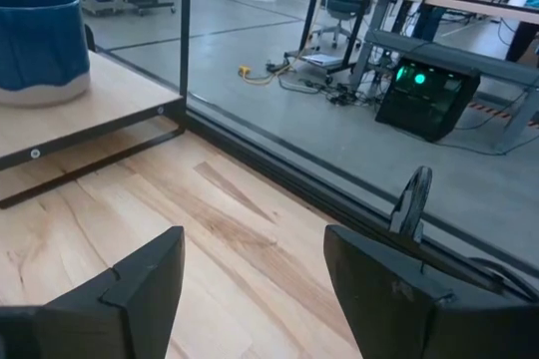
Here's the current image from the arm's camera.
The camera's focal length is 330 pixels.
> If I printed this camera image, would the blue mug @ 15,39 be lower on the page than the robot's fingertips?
no
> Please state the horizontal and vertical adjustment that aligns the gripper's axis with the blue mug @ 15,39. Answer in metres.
left: 0.186 metres, up: 0.072 metres
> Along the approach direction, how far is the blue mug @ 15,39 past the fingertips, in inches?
approximately 7.8 inches
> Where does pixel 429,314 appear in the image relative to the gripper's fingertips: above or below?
below
